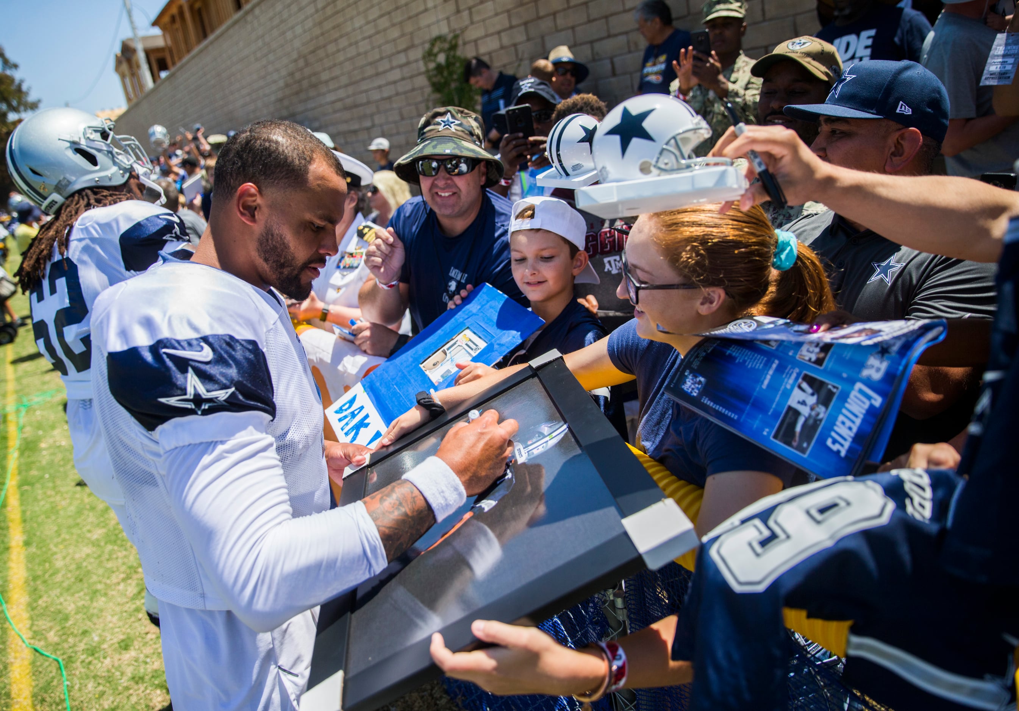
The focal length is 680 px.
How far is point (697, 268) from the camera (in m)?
0.874
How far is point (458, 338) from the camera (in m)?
1.286
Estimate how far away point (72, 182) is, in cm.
145.8
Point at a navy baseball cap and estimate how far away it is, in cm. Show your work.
Pixel: (885, 96)
Edge pixels: (788, 106), (947, 98)
Span in pixels = sqrt((947 - 788)^2 + (106 - 98)^2) = 159 px
True span: about 25.5 cm
Distance from the camera = focal length * true span / span in pixels = 680 * 25.5 / 159 = 109.1 cm
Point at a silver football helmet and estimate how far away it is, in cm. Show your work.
Pixel: (72, 157)
Edge pixels: (7, 155), (148, 157)
Span in pixels = sqrt((148 - 7)^2 + (157 - 155)^2) = 141 px
True span: about 30.5 cm
Distance from the camera = focal length * true span / span in pixels = 680 * 30.5 / 141 = 147.1 cm
